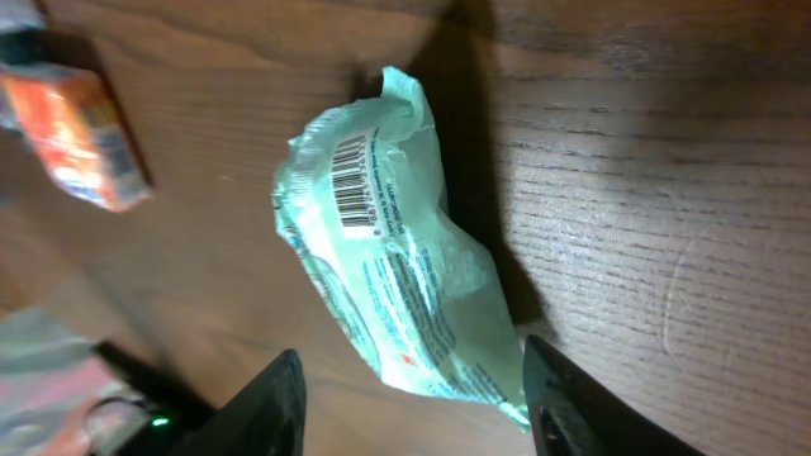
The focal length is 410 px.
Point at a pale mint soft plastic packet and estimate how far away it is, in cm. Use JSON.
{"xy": [401, 271], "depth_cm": 10.7}
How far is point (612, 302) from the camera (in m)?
0.126
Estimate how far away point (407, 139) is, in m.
0.104
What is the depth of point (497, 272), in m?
0.133
